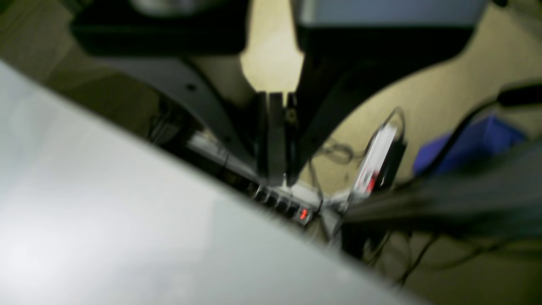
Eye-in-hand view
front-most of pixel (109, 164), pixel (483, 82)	pixel (109, 164)
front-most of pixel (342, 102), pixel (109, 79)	pixel (342, 102)
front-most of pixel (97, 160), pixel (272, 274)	pixel (272, 274)
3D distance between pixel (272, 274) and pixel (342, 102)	11.8 cm
